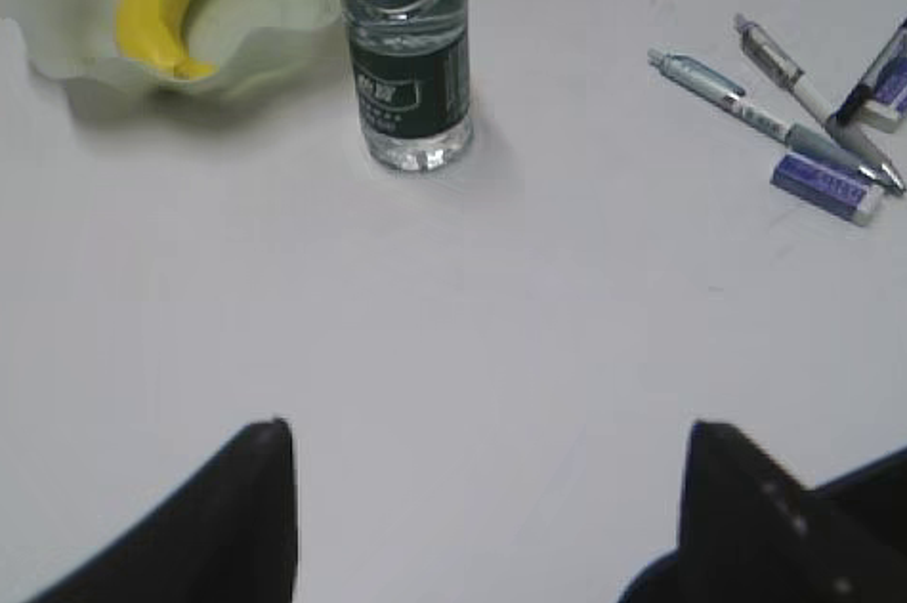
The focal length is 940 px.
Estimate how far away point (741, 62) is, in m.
0.533
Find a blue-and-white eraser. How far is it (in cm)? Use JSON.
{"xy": [810, 180], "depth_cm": 46.2}
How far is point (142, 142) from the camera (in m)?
0.508
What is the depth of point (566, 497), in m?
0.375
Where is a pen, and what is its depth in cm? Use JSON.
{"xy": [682, 69], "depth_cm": 51.9}
